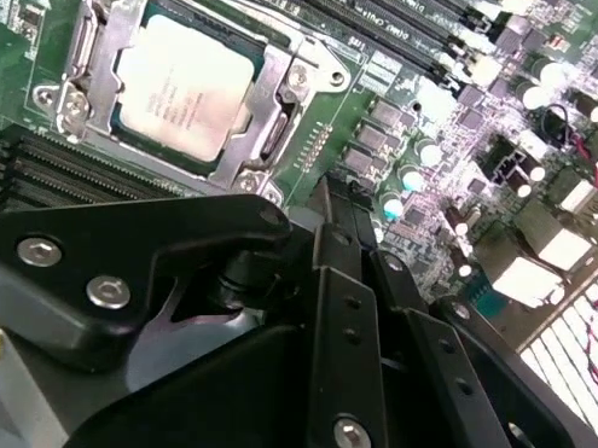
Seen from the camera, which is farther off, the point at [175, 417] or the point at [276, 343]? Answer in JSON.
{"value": "point at [276, 343]"}
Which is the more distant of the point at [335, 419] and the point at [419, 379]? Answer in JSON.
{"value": "point at [419, 379]"}
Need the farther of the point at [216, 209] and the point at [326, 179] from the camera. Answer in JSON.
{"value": "point at [326, 179]"}
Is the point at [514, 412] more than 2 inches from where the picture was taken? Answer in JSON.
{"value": true}
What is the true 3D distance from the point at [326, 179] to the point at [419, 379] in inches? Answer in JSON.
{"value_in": 3.2}
